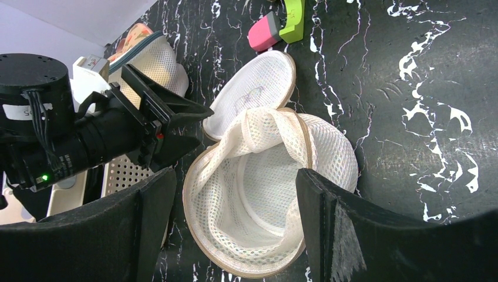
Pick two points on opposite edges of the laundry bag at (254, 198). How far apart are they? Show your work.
Actual size ≈ 18.3 cm
Endpoints: (207, 255), (321, 119)
Size in pixels = √((321 − 207)² + (255 − 119)²) = 177 px
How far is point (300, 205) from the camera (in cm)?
13.9
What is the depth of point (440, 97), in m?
0.245
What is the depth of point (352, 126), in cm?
29.4
